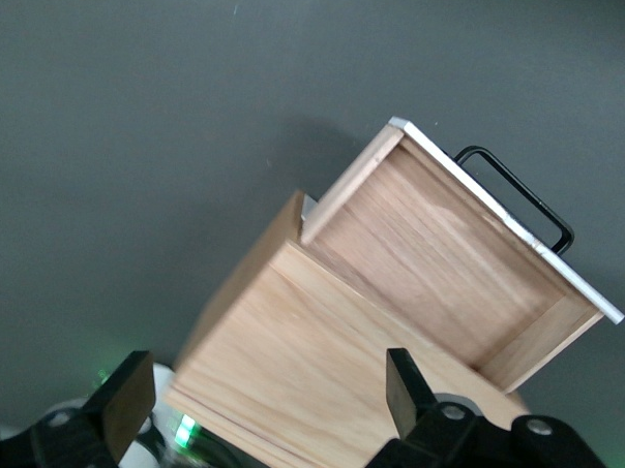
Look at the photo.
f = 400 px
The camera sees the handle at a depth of forty-five centimetres.
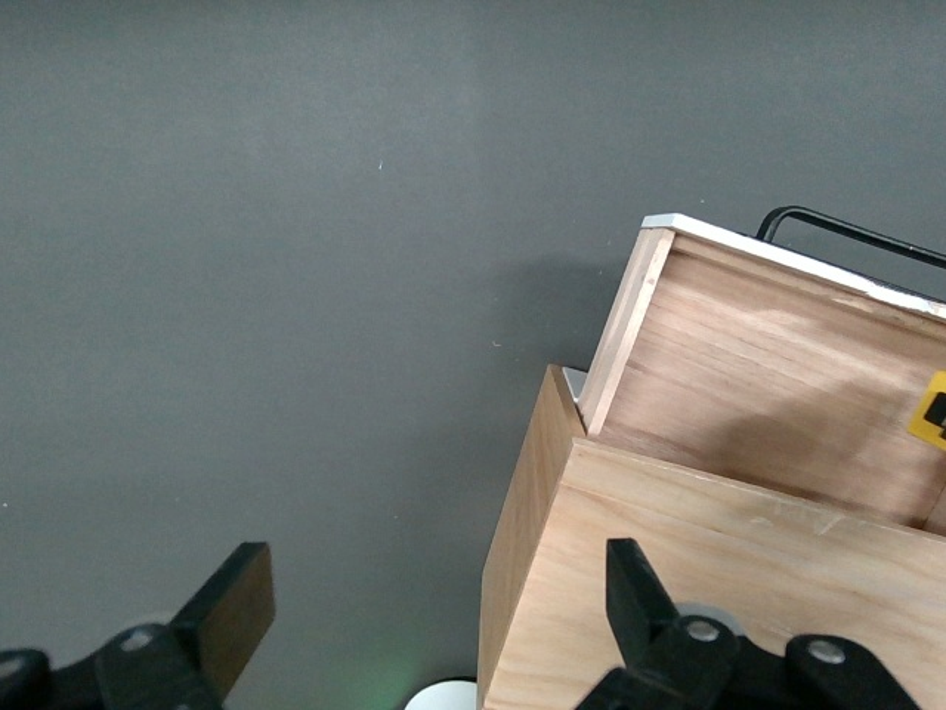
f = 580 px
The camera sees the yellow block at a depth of thirty-nine centimetres.
